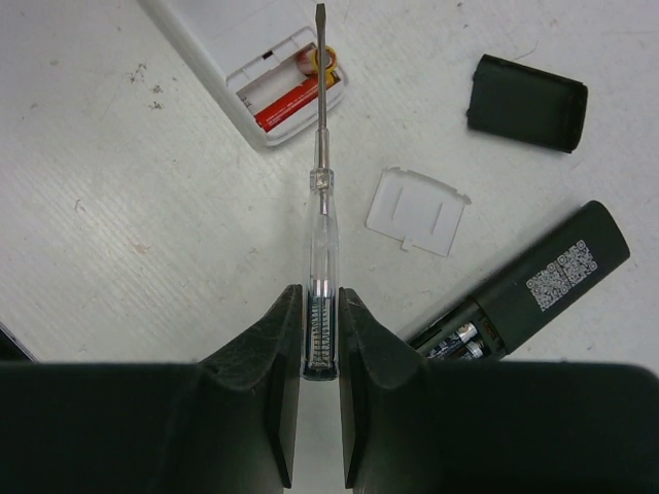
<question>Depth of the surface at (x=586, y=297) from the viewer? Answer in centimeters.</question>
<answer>23.1 cm</answer>
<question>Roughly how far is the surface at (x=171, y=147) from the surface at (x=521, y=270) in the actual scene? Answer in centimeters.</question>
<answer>18.5 cm</answer>
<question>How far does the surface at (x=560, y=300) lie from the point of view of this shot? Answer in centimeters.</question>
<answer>21.1 cm</answer>
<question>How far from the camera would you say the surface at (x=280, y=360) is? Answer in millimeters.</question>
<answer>80 mm</answer>
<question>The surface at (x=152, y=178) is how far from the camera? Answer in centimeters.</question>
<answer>18.8 cm</answer>
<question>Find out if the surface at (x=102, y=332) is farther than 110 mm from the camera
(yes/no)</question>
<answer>yes</answer>
